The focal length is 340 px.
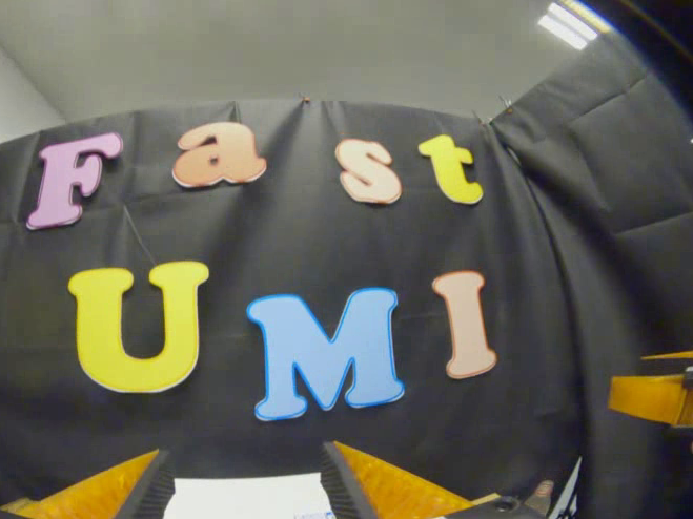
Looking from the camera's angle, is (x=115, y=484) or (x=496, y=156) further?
(x=496, y=156)

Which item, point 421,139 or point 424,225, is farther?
point 421,139

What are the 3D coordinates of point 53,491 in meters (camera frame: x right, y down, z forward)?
(-0.623, 0.606, 0.357)

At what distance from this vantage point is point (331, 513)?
1.126 ft

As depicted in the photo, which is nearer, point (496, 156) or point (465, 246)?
point (465, 246)

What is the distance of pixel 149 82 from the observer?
1.793m

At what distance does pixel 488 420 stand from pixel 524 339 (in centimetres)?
27.0

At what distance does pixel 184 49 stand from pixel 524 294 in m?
2.372

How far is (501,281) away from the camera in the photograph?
943 mm

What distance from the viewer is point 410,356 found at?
77.1 cm

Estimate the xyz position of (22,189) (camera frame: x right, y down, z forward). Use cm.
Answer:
(-92.1, -29.3, 63.4)

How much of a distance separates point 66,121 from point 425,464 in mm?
3278

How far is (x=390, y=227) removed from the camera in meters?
0.920

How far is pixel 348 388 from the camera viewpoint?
0.702 meters

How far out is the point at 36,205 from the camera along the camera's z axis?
63.9 centimetres

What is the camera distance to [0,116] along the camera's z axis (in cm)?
103.2

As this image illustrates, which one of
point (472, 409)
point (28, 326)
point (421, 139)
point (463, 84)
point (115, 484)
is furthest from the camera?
point (463, 84)

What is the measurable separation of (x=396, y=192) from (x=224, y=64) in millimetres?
1776

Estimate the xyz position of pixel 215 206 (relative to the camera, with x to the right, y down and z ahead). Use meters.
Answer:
(-0.323, -0.160, 0.794)

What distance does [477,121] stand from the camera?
133.1 centimetres

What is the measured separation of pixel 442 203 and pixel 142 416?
3.427ft

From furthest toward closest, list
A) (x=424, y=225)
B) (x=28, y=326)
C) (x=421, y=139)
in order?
(x=421, y=139), (x=424, y=225), (x=28, y=326)

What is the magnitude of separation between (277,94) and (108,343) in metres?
2.235
